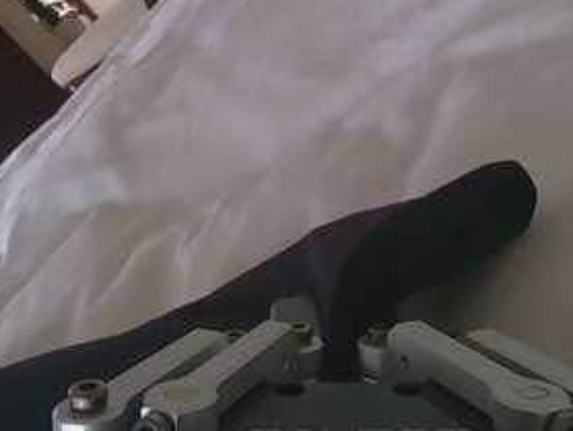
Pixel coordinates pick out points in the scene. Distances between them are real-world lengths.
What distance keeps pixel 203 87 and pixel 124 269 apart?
0.183 metres

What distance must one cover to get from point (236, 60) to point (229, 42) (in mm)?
47

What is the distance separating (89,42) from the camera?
3.917 m

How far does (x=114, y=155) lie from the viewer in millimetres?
575

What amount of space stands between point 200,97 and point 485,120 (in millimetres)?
288

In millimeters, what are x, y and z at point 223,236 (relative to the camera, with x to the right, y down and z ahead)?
(-29, 9, 373)

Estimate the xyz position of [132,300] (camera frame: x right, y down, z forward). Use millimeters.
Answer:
(-72, 39, 385)

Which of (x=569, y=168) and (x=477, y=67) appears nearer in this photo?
(x=569, y=168)

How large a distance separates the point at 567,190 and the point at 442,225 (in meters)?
0.041

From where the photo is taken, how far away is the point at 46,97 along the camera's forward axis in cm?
518.4

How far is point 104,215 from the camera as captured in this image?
0.517 metres

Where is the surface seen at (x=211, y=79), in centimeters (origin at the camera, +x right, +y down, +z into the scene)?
(-5.2, -9.5, 55.6)

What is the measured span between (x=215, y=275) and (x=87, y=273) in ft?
0.396

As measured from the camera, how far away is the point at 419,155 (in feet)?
1.017

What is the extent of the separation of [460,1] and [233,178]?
5.87 inches

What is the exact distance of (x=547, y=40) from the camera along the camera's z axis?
0.306 metres

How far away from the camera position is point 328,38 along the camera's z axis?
0.464 meters

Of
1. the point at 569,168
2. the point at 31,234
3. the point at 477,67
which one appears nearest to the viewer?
the point at 569,168

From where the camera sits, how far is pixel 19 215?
0.600 m

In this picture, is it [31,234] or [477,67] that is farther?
[31,234]

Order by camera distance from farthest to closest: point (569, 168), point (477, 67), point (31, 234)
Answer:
point (31, 234)
point (477, 67)
point (569, 168)

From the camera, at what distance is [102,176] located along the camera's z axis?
563 mm
